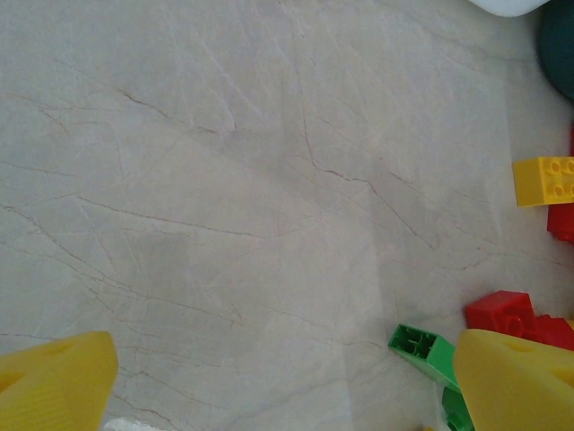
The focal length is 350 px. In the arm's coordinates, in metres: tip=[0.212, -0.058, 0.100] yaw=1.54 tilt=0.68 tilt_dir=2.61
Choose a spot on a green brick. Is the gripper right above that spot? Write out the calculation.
Green brick: pixel (423, 349)
Spot straight below the gripper: (220, 311)
Offset right in the picture: about 0.104 m
Offset up in the picture: about -0.023 m
Picture right, in the arm's axes = (cos(yaw), sin(yaw)) = (cos(1.54), sin(1.54)) = (0.031, 1.000)
Picture up, in the arm's axes = (-sin(yaw), cos(yaw)) = (-1.000, 0.031)
Move = offset right * picture right + offset up * picture up = 0.104 * (0.031, 1.000) + (-0.023) * (-1.000, 0.031) = (0.026, 0.103) m
New position = tip + move = (0.212, -0.058) + (0.026, 0.103) = (0.238, 0.045) m
Distance to move = sqrt(0.026^2 + 0.103^2) = 0.106 m
Lined up (within 0.02 m)? 0.106 >= 0.02, so no
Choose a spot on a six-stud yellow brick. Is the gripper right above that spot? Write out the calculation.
Six-stud yellow brick: pixel (543, 179)
Spot straight below the gripper: (220, 311)
Offset right in the picture: about 0.205 m
Offset up in the picture: about 0.075 m
Picture right, in the arm's axes = (cos(yaw), sin(yaw)) = (cos(1.54), sin(1.54)) = (0.031, 1.000)
Picture up, in the arm's axes = (-sin(yaw), cos(yaw)) = (-1.000, 0.031)
Move = offset right * picture right + offset up * picture up = 0.205 * (0.031, 1.000) + 0.075 * (-1.000, 0.031) = (-0.069, 0.207) m
New position = tip + move = (0.212, -0.058) + (-0.069, 0.207) = (0.143, 0.149) m
Distance to move = sqrt((-0.069)^2 + 0.207^2) = 0.218 m
Lined up (within 0.02 m)? 0.218 >= 0.02, so no
